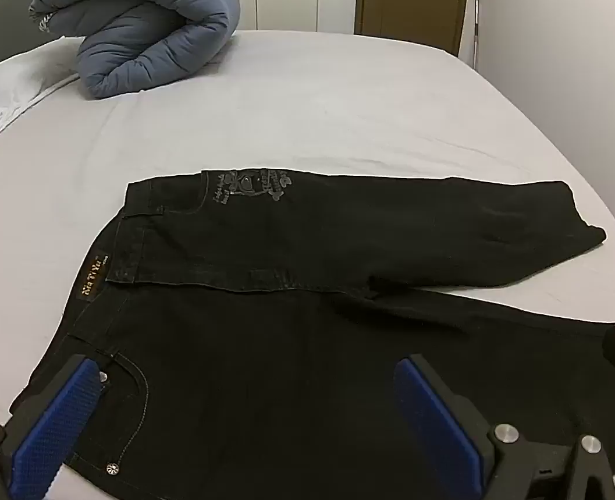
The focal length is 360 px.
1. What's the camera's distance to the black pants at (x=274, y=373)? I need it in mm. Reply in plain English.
The camera sees the black pants at (x=274, y=373) at a depth of 255 millimetres.
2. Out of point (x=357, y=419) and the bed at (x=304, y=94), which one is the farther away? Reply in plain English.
From the camera's viewpoint, the farther of point (x=357, y=419) and the bed at (x=304, y=94) is the bed at (x=304, y=94).
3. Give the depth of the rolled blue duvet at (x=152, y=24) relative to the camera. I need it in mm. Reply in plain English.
The distance from the camera to the rolled blue duvet at (x=152, y=24) comes out to 804 millimetres.
